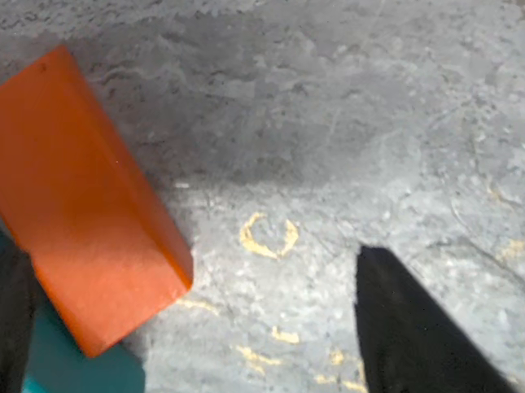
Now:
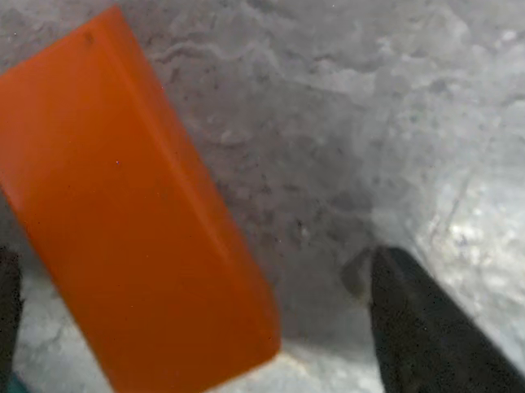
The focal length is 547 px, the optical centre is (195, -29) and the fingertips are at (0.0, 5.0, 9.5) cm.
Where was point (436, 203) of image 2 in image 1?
[303, 172]
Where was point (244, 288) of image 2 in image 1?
[170, 251]
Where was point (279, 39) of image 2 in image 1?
[186, 61]
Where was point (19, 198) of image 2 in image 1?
[0, 196]
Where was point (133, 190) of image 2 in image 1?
[85, 183]
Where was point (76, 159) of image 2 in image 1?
[40, 155]
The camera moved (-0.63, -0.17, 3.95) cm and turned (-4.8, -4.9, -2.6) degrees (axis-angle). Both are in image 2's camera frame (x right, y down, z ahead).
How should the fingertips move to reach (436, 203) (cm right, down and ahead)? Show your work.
Same point in image 1: (303, 172)
Lens distortion: small
Without the rotation = (303, 172) rotated by (4.8, 4.9, 2.6) degrees = (341, 130)
Parallax in x = 341 − 436 = -95 px
Pixels from centre = 341 − 195 = 146 px
Depth = (focal length × move right − pixels from centre × move ahead) ÷ parallax = (547 × (-0.63) − 146 × 3.95) ÷ (-95) = (-344.61 − 576.7) ÷ (-95) = -921.31 ÷ (-95) = 9.7 cm
Right of the camera ≈ 4.3 cm
Down from the camera ≈ 3.9 cm
From the fingertips = (right, down, depth) − fingertips = (4.3, 3.9, 9.7) − (0.0, 5.0, 9.5) = (4.3, -1.1, 0.2) cm
Is that point where the fingertips would close? maybe
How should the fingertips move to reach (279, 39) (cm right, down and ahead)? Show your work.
Same point in image 1: (186, 61)
Lens distortion: small
Without the rotation = (186, 61) rotated by (4.8, 4.9, 2.6) degrees = (230, 15)
Parallax in x = 230 − 279 = -49 px
Pixels from centre = 230 − 195 = 35 px
Depth = (focal length × move right − pixels from centre × move ahead) ÷ parallax = (547 × (-0.63) − 35 × 3.95) ÷ (-49) = (-344.61 − 138.25) ÷ (-49) = -482.86 ÷ (-49) = 9.9 cm
Right of the camera = (x − centre x) × depth ÷ focal length = (279 − 195) × 9.9 ÷ 547 = 1.5 cm
Down from the camera = (y − centre y) × depth ÷ focal length = (39 − (-29)) × 9.9 ÷ 547 = 1.2 cm
From the fingertips = (right, down, depth) − fingertips = (1.5, 1.2, 9.9) − (0.0, 5.0, 9.5) = (1.5, -3.8, 0.4) cm
Is that point where the fingertips would close? no
